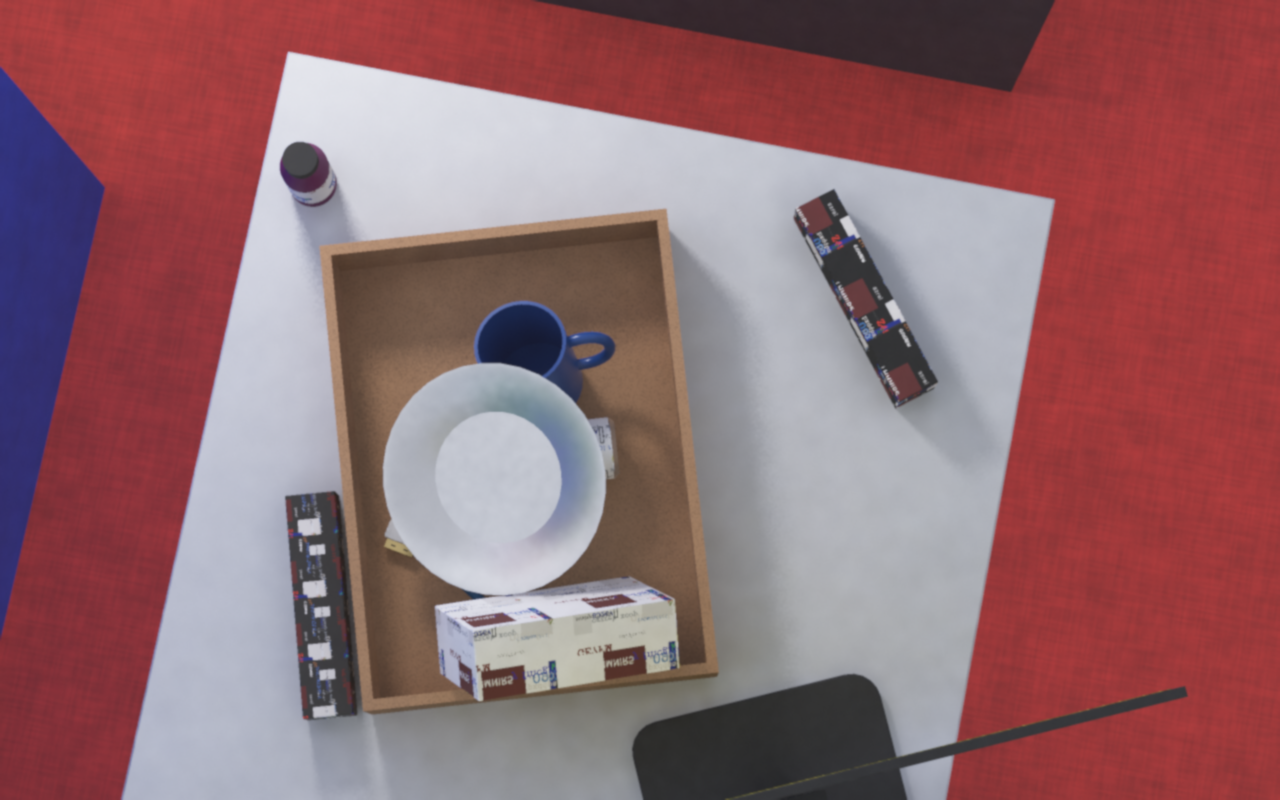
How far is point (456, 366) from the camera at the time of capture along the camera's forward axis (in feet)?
8.255

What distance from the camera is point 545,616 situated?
2344 millimetres

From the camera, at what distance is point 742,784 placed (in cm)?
245.4

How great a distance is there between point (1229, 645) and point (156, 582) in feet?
4.157

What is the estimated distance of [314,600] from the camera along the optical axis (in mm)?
2453

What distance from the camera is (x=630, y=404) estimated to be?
8.236ft

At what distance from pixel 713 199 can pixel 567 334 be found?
177 mm

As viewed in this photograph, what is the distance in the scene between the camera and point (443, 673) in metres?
2.410

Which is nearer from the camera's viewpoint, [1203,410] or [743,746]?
[743,746]

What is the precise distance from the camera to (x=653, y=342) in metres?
2.518

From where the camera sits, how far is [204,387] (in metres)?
3.421

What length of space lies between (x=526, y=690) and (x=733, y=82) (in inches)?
51.63

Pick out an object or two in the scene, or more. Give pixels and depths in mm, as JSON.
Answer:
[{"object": "box", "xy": [321, 606], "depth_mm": 2452}]

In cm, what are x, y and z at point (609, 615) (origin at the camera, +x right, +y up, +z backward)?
(-2.5, -17.7, -235.4)

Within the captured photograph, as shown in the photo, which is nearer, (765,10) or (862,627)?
(862,627)

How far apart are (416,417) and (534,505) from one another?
0.411ft

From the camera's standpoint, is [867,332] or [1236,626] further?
[1236,626]

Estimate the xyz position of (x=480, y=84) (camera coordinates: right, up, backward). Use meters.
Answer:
(-0.193, 0.383, -3.473)
